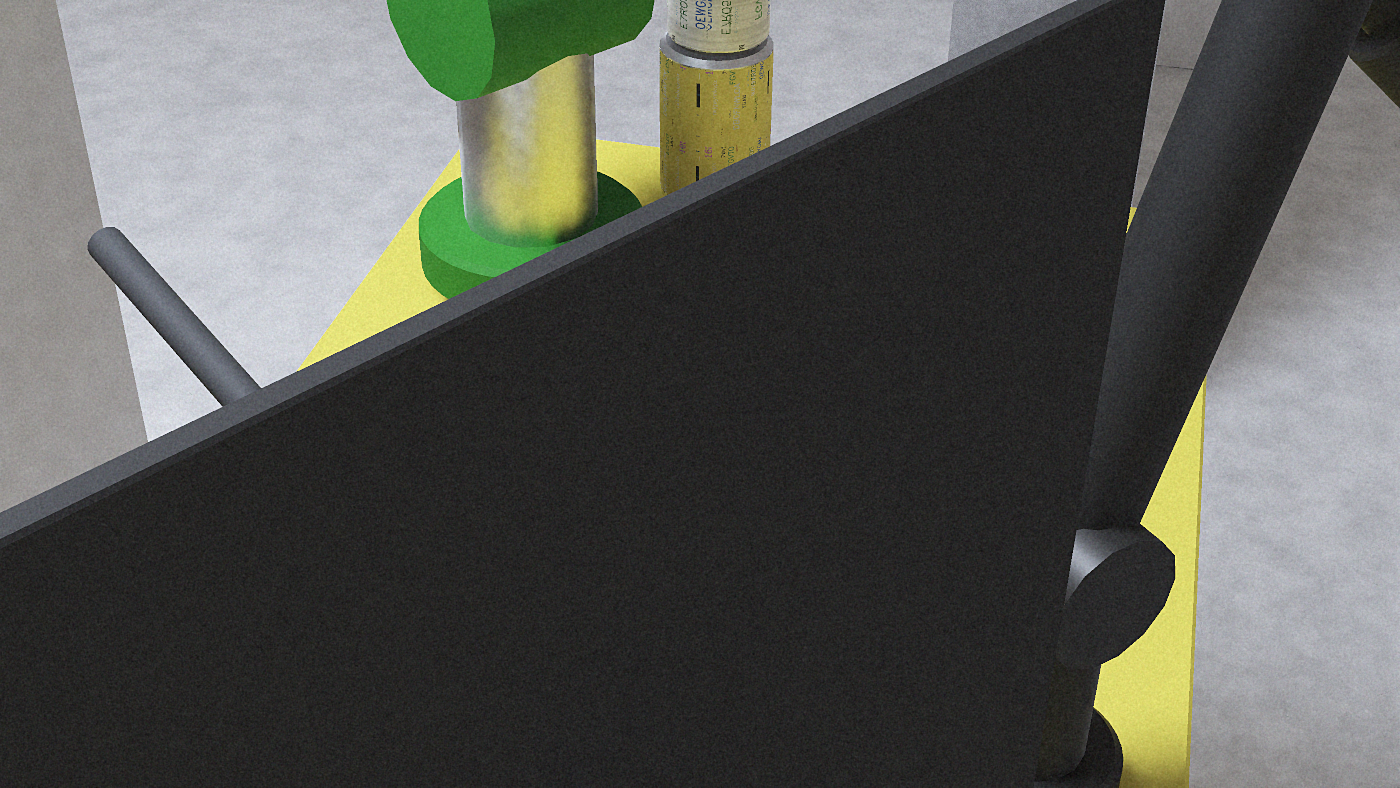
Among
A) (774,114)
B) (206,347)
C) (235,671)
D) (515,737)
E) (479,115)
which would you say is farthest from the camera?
(774,114)

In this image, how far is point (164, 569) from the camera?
32.0cm

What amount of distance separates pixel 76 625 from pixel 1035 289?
0.914 ft

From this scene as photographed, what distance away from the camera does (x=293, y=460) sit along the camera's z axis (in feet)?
1.085

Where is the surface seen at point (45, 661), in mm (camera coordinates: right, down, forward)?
(-109, 45, 310)

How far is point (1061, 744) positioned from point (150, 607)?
528 millimetres

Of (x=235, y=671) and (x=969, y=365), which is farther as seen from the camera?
(x=969, y=365)

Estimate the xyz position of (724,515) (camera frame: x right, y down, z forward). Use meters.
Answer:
(0.006, 0.029, 0.438)

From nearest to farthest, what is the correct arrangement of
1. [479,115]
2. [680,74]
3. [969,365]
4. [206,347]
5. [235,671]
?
[235,671], [969,365], [206,347], [479,115], [680,74]

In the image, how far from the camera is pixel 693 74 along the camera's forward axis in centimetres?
117.8

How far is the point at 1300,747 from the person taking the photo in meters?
1.894

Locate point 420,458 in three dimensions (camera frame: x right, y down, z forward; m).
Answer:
(-0.053, 0.012, 0.354)

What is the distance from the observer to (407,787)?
396 millimetres

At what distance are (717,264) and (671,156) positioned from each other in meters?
0.841

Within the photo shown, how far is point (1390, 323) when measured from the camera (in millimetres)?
2527

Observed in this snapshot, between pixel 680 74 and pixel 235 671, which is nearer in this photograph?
pixel 235 671

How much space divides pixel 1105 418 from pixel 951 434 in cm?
21.0

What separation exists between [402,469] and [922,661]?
240 mm

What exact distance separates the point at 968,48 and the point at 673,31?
871 mm

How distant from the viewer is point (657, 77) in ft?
10.196

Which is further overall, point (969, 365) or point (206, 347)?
point (206, 347)

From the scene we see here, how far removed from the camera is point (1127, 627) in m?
0.734

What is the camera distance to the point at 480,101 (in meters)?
1.081
